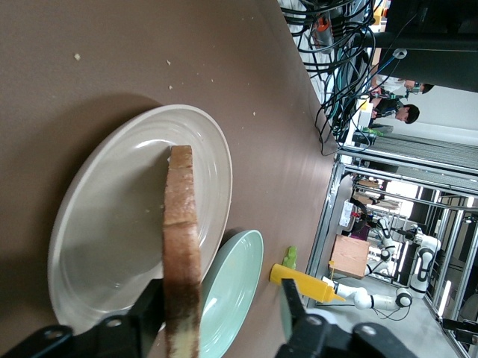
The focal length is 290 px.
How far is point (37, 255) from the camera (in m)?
0.167
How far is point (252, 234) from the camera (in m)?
0.456
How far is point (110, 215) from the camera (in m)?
0.203
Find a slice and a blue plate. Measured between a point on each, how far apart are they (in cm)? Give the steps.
Slice: at (181, 253), depth ~ 13.8 cm
Blue plate: at (229, 283), depth ~ 45.6 cm
Offset in the image plane ~ 12.7 cm
Depth offset = 45.6 - 13.8 = 31.8 cm
Straight-line distance = sqrt(offset in the image plane**2 + depth offset**2) = sqrt(12.7**2 + 31.8**2) = 34.2 cm
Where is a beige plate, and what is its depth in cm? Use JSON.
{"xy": [105, 245], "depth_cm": 20.5}
